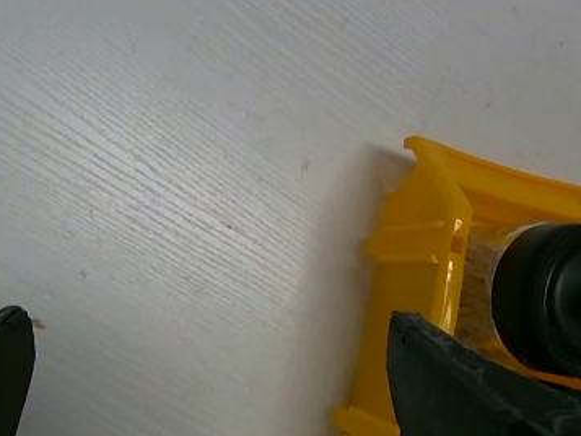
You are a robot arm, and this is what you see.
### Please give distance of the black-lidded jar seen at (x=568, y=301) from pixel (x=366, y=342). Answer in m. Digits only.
0.111

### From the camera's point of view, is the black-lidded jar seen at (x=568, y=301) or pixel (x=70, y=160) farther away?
pixel (x=70, y=160)

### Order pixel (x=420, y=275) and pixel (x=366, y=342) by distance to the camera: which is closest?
pixel (x=420, y=275)

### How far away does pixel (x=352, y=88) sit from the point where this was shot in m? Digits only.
0.347

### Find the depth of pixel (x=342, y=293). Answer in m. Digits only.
0.338

